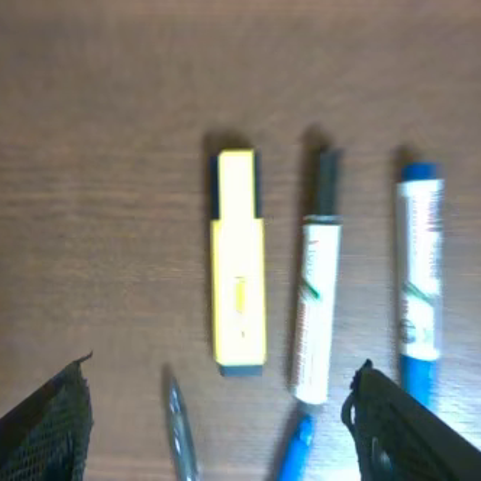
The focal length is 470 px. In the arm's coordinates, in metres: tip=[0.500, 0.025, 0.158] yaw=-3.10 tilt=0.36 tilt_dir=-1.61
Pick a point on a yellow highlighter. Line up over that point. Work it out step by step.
Yellow highlighter: pixel (238, 290)
Where the gripper would land: (216, 267)
Offset right in the image ≈ 0.011 m
Offset up in the image ≈ -0.012 m
Image right, in the arm's axes = (cos(yaw), sin(yaw)) = (cos(-3.10), sin(-3.10)) = (-0.999, -0.042)
Image up, in the arm's axes = (-sin(yaw), cos(yaw)) = (0.042, -0.999)
Move = offset right · image right + offset up · image up = 0.011 · (-0.999, -0.042) + (-0.012) · (0.042, -0.999) = (-0.011, 0.012) m
New position = tip + move = (0.500, 0.025) + (-0.011, 0.012) = (0.489, 0.037) m
Length of the move = √((-0.011)² + 0.012²) = 0.016 m
Lined up before moving (within 0.02 m)? 0.016 < 0.02, so yes
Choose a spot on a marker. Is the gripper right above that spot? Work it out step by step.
Marker: pixel (419, 220)
Where the gripper would land: (216, 267)
Offset right in the image ≈ 0.103 m
Offset up in the image ≈ 0.025 m
Image right, in the arm's axes = (cos(yaw), sin(yaw)) = (cos(-3.10), sin(-3.10)) = (-0.999, -0.042)
Image up, in the arm's axes = (-sin(yaw), cos(yaw)) = (0.042, -0.999)
Move = offset right · image right + offset up · image up = 0.103 · (-0.999, -0.042) + 0.025 · (0.042, -0.999) = (-0.102, -0.029) m
New position = tip + move = (0.500, 0.025) + (-0.102, -0.029) = (0.398, -0.004) m
Length of the move = √((-0.102)² + (-0.029)²) = 0.106 m
Lined up (within 0.02 m)? 0.106 ≥ 0.02, so no
